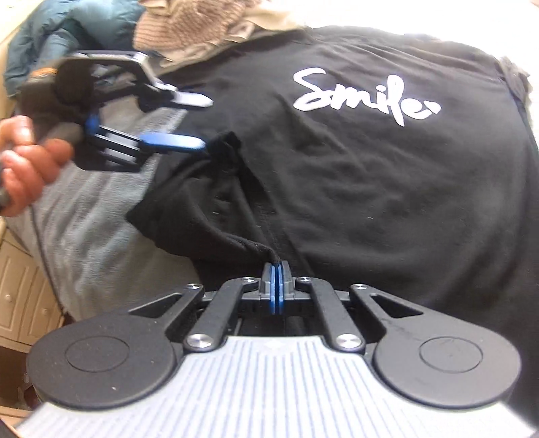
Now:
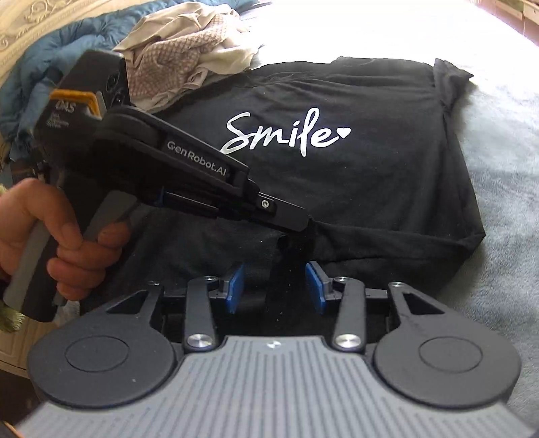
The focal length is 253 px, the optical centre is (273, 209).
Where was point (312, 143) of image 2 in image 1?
[406, 113]
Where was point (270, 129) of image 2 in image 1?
[353, 89]
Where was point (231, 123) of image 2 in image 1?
[302, 77]
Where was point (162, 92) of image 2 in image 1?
[199, 43]
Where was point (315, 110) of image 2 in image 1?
[397, 78]
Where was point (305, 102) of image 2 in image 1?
[385, 69]
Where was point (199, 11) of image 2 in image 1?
out of view
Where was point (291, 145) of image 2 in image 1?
[384, 111]
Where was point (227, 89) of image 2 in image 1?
[284, 44]
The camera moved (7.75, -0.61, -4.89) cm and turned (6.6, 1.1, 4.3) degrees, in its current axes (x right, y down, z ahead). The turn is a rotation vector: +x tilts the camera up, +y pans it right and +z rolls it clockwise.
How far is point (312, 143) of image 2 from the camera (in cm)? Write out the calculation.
Same point in image 1: (406, 113)
Lens distortion: too large to triangulate
Depth ≈ 27.6 cm
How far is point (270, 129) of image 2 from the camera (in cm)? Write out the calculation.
Same point in image 1: (353, 89)
Lens distortion: too large to triangulate
Depth ≈ 31.3 cm
